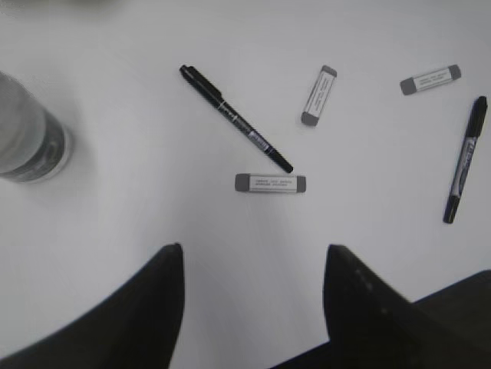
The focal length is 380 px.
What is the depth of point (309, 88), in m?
0.372
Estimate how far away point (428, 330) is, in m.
0.073
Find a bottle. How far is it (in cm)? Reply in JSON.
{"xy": [34, 141], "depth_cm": 23.3}
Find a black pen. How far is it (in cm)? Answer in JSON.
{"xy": [210, 92], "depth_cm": 34.3}
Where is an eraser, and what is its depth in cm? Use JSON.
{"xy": [312, 111], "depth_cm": 35.9}
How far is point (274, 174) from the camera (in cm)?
35.5
